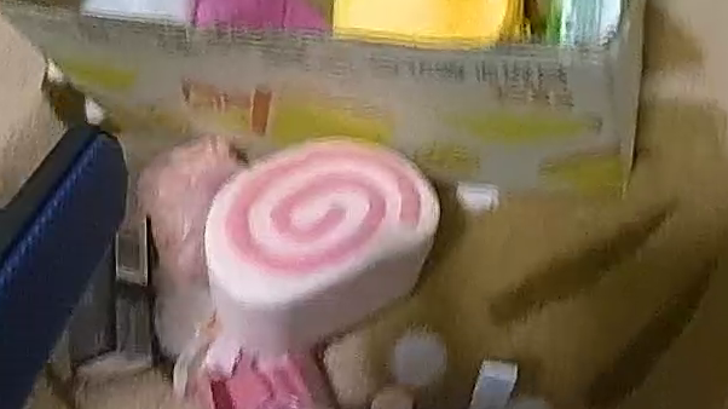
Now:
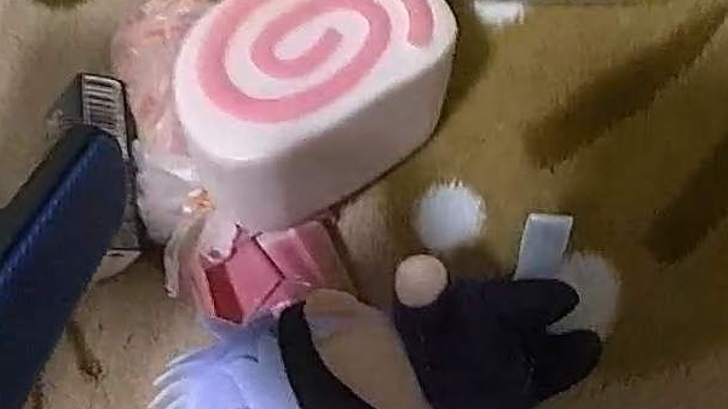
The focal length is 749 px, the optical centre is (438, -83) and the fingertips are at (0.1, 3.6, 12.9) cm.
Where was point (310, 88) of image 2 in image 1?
[315, 250]
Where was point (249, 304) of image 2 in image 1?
out of view
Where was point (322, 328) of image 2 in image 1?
out of view
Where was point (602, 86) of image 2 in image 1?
[555, 266]
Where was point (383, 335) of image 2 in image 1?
out of view
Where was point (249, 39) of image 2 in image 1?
[269, 206]
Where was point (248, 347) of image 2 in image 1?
out of view
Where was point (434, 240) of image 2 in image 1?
[405, 378]
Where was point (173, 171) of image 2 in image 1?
[189, 297]
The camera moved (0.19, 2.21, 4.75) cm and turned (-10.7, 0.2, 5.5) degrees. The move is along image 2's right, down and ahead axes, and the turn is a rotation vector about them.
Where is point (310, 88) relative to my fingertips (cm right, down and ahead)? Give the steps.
Match in image 1: (315, 250)
Lens distortion: too large to triangulate
Estimated depth ≈ 18.2 cm
Right of the camera ≈ -3.2 cm
Down from the camera ≈ 4.3 cm
Offset = (right, down, depth) − fingertips = (-3.2, 4.3, 18.2) − (0.1, 3.6, 12.9) = (-3.3, 0.7, 5.3) cm
Would closing now pinch that exact spot? no
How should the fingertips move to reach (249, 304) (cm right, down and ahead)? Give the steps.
Match in image 1: out of view, so can't triangulate
Estimated depth ≈ 19.1 cm
Right of the camera ≈ -5.5 cm
Down from the camera ≈ 11.2 cm
Offset = (right, down, depth) − fingertips = (-5.5, 11.2, 19.1) − (0.1, 3.6, 12.9) = (-5.6, 7.6, 6.2) cm
Would closing now pinch that exact spot? no
